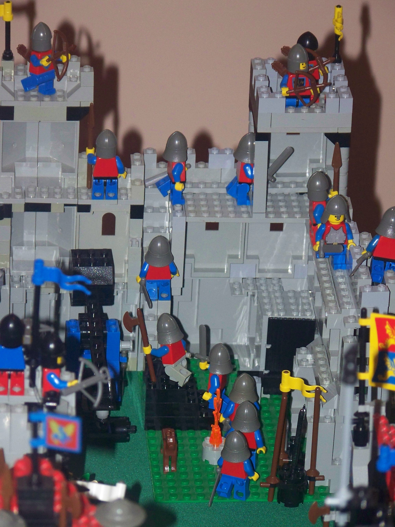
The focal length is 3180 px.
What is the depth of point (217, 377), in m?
1.90
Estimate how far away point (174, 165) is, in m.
1.91
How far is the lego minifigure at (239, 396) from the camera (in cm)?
190.1
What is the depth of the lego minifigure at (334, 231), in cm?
184.5
